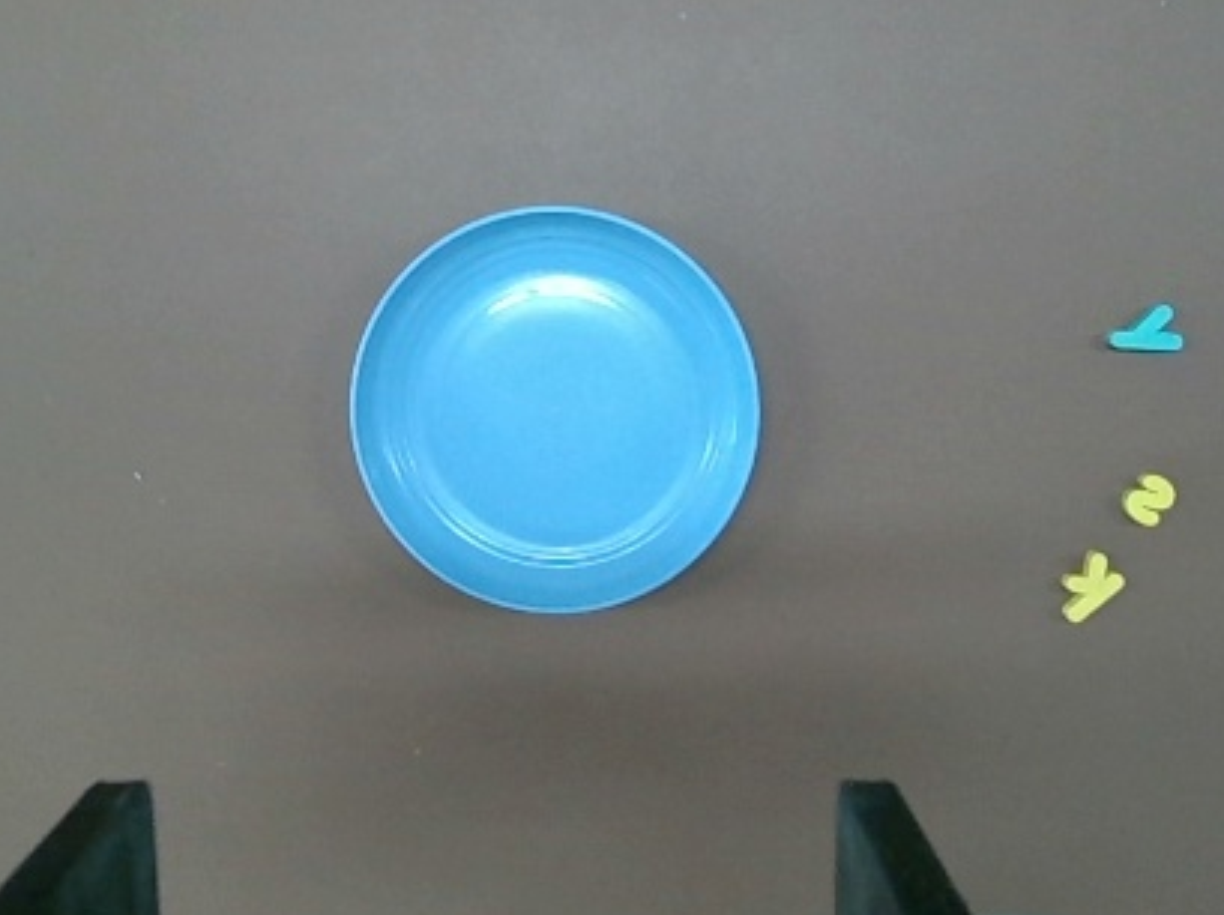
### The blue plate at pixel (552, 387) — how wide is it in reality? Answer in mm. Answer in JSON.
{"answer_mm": 196}

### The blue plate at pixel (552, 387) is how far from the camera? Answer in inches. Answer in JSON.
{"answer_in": 22.6}

